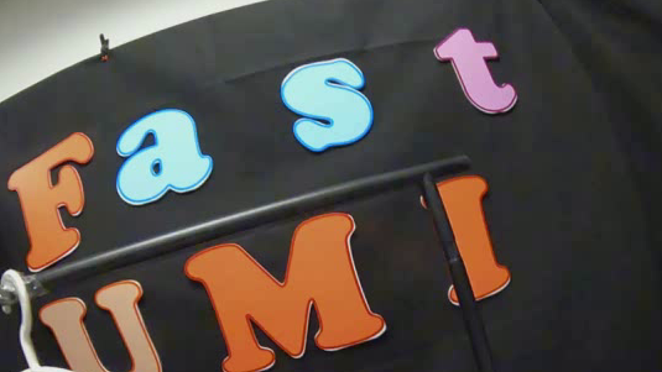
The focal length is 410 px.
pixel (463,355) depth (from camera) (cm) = 82
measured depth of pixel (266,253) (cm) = 85
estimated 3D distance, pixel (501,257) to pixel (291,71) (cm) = 74
